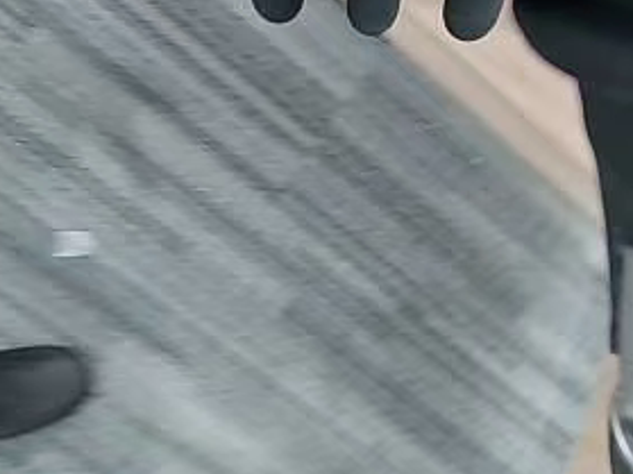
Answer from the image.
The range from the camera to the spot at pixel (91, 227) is 0.59 m.
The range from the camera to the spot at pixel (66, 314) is 0.58 m.
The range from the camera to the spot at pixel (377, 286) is 0.67 m.
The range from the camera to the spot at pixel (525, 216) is 0.72 m.
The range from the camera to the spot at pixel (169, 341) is 0.61 m.
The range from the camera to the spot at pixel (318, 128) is 0.66 m.
